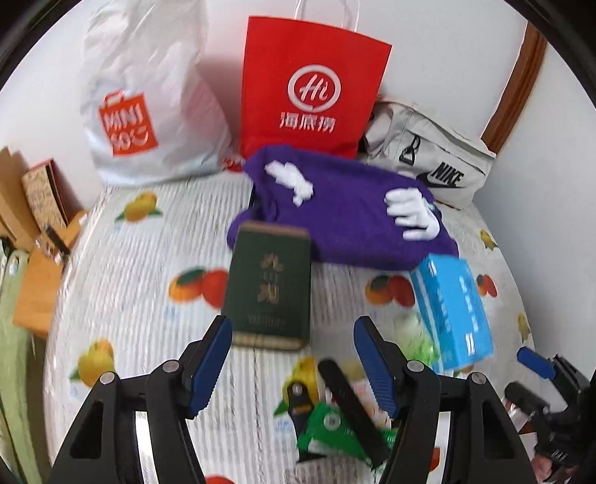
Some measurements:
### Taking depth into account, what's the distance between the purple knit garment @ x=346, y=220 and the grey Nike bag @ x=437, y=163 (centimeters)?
The purple knit garment @ x=346, y=220 and the grey Nike bag @ x=437, y=163 sit about 25.0 centimeters from each other.

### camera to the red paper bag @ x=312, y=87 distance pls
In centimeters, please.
The distance from the camera to the red paper bag @ x=312, y=87 is 31.5 centimeters.

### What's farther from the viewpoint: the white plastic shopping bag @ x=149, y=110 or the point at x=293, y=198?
Depth comparison of the white plastic shopping bag @ x=149, y=110 and the point at x=293, y=198: the farther is the point at x=293, y=198.

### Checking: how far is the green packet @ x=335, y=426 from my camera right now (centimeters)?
The green packet @ x=335, y=426 appears at a camera distance of 16.8 centimeters.

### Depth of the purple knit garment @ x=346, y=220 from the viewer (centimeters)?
Looking through the camera, the purple knit garment @ x=346, y=220 is about 35.6 centimeters away.

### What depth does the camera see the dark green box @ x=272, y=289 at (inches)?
Relative to the camera, the dark green box @ x=272, y=289 sits at a depth of 8.0 inches.

